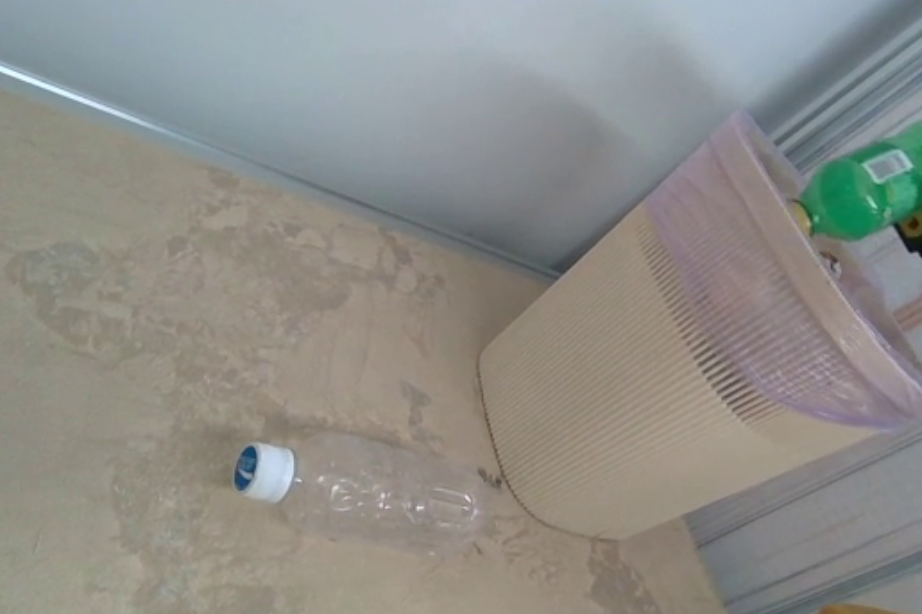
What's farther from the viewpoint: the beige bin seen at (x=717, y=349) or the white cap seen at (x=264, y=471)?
The beige bin
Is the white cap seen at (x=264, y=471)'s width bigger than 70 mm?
Nope
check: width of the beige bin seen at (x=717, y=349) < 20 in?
Yep
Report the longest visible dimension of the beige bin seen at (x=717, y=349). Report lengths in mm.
Approx. 367 mm
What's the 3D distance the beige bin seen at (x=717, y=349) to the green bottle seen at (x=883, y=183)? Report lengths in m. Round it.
Approx. 0.17 m
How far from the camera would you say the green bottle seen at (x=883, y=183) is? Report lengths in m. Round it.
Approx. 0.48 m
